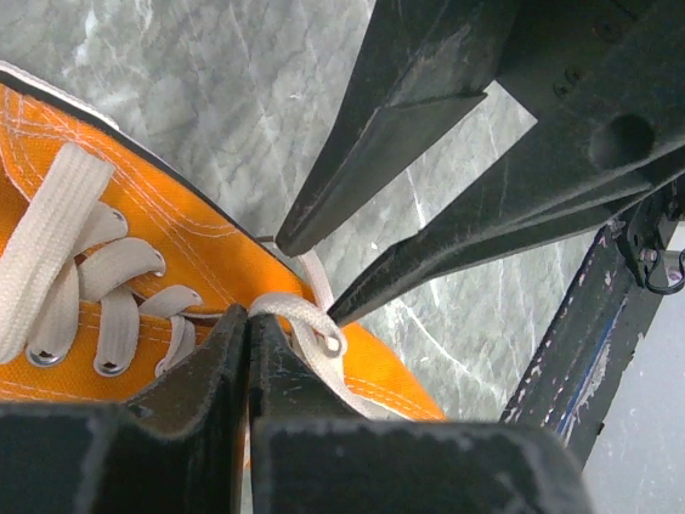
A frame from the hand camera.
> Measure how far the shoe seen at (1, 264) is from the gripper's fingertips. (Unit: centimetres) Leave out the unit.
6.7
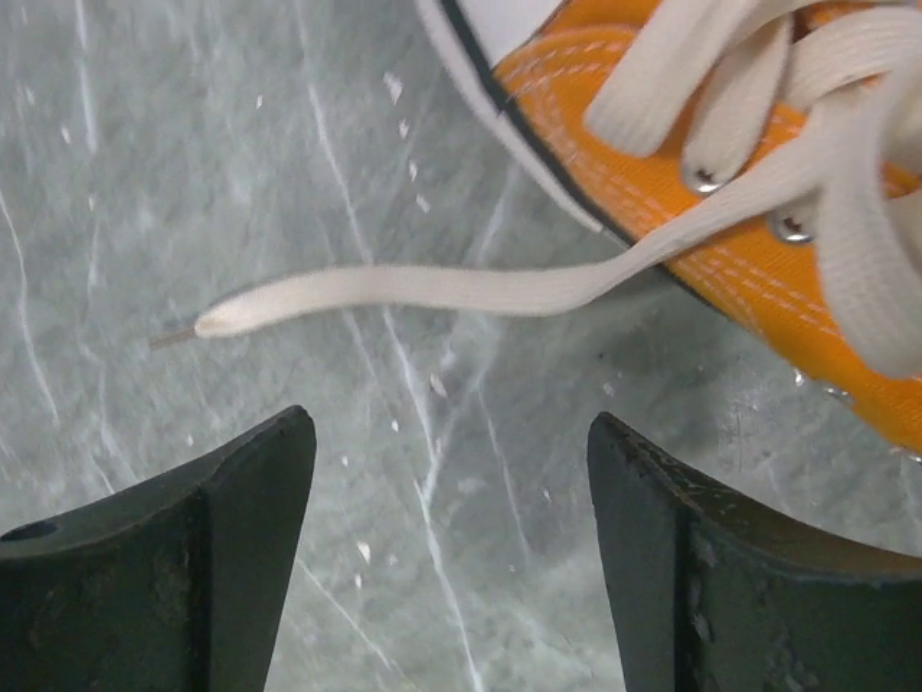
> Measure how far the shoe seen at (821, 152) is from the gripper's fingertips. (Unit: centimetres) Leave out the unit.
9.4
